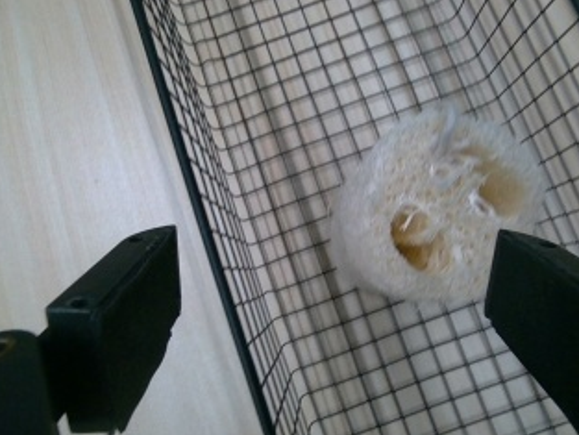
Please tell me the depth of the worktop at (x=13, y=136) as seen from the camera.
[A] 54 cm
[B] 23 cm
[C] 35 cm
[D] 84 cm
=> B
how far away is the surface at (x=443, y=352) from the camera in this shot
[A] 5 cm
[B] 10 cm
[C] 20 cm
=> C
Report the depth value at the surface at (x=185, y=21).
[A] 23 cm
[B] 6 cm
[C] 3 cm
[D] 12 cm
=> A
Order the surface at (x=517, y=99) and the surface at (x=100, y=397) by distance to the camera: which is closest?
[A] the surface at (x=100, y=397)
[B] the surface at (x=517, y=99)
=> A
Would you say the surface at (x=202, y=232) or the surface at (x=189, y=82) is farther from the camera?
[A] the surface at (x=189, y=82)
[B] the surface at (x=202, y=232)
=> A
